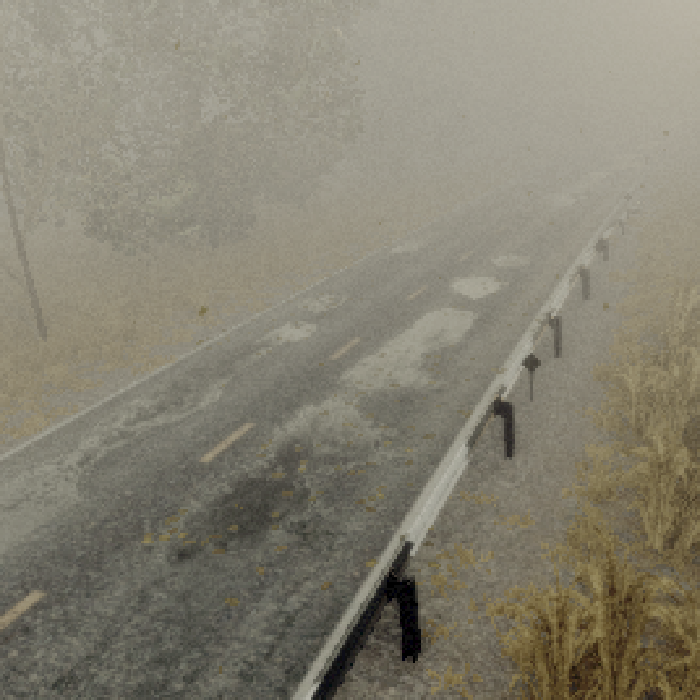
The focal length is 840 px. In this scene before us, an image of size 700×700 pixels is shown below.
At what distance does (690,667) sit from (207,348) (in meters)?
14.0

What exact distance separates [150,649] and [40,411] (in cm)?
907

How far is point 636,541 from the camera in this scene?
1018cm

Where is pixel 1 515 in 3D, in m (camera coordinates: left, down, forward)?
(4.76, 2.30, 12.14)

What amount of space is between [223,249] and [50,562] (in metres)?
21.0

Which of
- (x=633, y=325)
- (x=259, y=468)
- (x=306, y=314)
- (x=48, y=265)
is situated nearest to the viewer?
(x=259, y=468)

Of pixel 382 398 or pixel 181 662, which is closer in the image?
pixel 181 662

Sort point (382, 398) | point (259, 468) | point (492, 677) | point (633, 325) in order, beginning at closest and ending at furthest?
point (492, 677), point (259, 468), point (382, 398), point (633, 325)

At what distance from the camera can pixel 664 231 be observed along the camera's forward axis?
29337mm

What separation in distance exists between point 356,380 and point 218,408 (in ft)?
8.85

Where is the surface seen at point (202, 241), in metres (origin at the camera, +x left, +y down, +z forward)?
(5.45, -4.12, 32.57)

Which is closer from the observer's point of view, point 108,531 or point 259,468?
point 108,531

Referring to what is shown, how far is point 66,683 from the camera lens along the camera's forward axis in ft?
27.8

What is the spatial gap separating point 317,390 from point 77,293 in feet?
38.8

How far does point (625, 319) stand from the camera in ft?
65.0

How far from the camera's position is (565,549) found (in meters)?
10.2

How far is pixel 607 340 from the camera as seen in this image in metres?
18.4

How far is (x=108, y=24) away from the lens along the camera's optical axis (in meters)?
24.2

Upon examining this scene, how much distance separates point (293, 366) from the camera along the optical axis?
17.4 metres

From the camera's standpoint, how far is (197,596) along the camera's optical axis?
9703mm

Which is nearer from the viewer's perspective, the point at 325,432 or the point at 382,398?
the point at 325,432

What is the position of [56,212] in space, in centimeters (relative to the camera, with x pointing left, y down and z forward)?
(899, -427, 2712)
